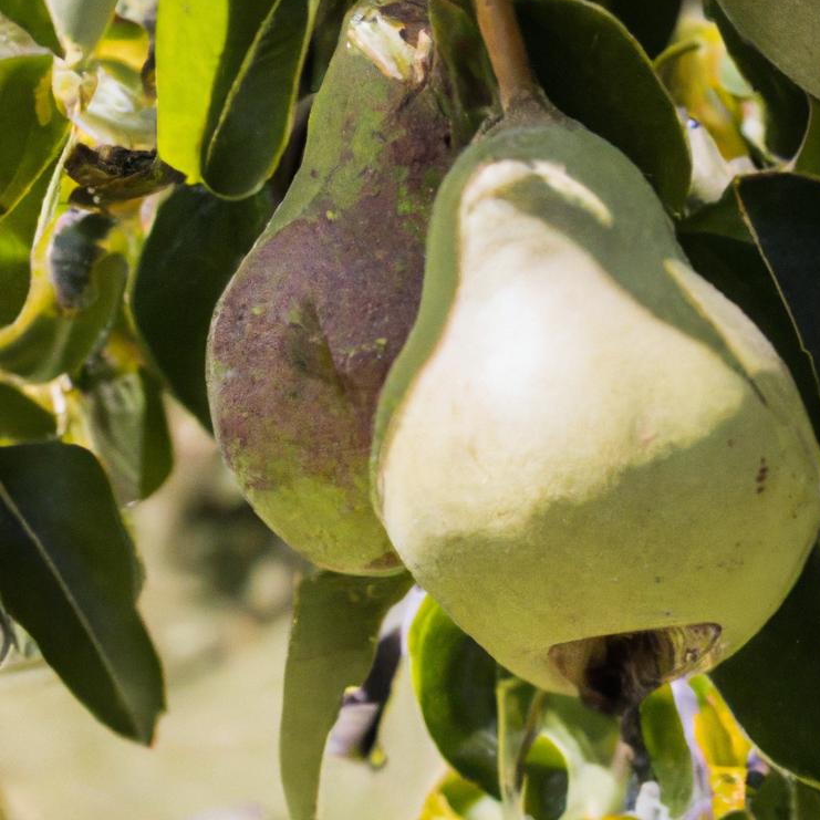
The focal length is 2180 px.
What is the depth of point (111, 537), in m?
0.497
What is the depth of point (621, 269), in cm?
33.1
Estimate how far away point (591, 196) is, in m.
0.343
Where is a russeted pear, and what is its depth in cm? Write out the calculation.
Location: (587, 427)
Edges: (506, 114), (660, 681)
Apparent size = sqrt((660 - 506)^2 + (681 - 114)^2) = 588 px
Actual size ≈ 8.6 cm
Distance = focal length * actual size / apparent size = 2180 * 8.6 / 588 = 31.9 cm
